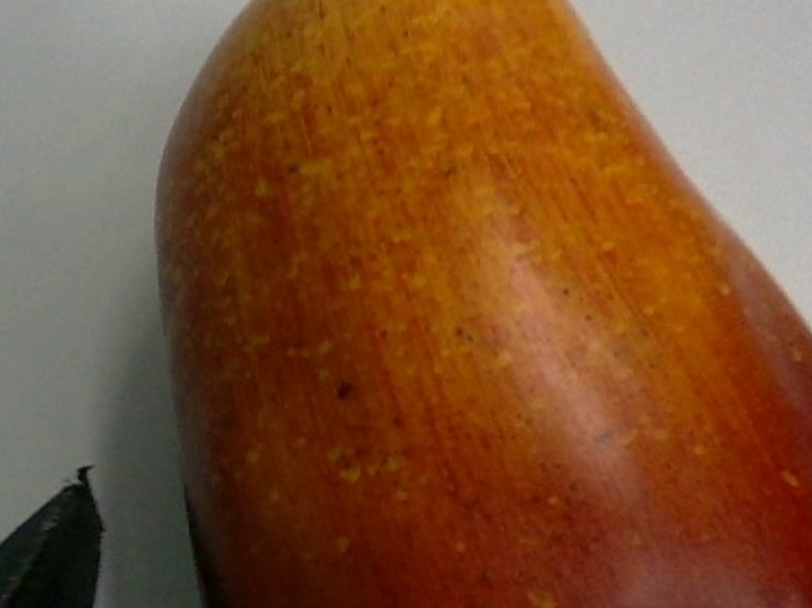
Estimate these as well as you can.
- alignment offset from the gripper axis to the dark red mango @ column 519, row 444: 0.2 cm to the right, then 3.1 cm up
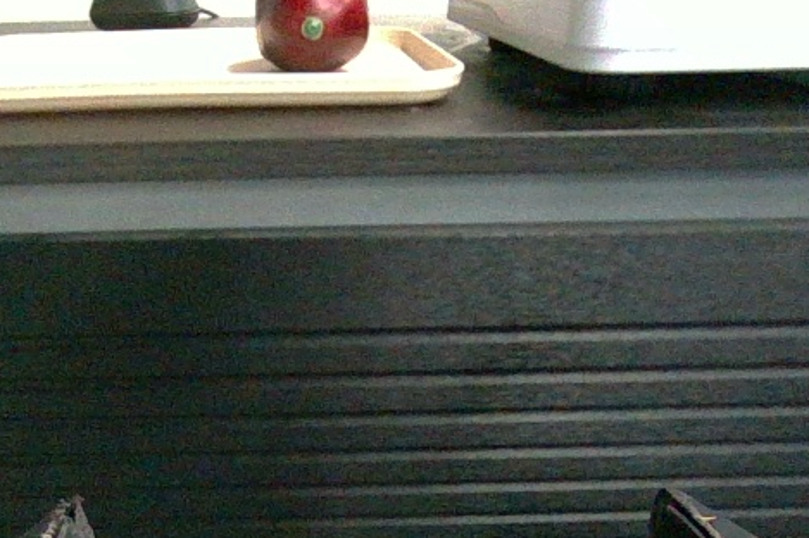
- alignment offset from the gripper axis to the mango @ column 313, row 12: 0.3 cm to the left, then 4.6 cm up
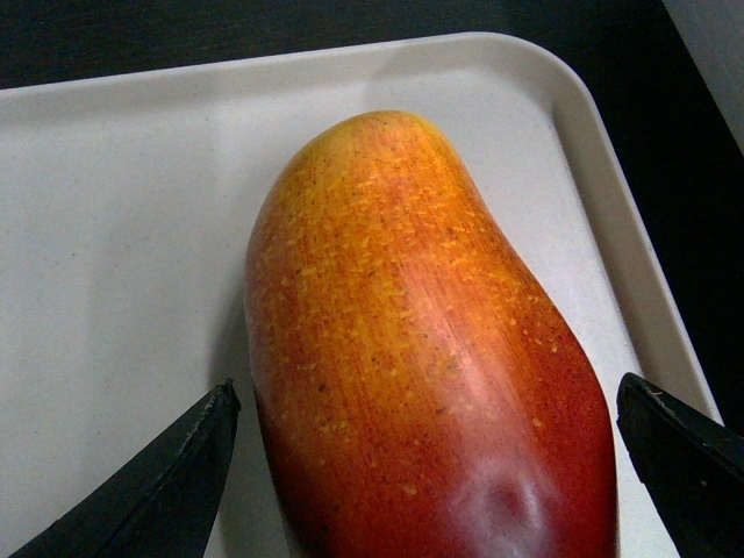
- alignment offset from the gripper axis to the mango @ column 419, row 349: 0.4 cm to the left, then 2.7 cm up
